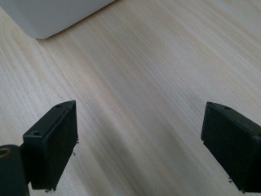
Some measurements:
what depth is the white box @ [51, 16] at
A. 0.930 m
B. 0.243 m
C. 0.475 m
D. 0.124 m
D
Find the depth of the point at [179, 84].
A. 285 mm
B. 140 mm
B
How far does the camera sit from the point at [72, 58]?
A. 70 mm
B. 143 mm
B
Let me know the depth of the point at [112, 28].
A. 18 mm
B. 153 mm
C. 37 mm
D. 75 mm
B
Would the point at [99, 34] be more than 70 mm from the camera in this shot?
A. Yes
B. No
A
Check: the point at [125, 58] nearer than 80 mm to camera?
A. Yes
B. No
B
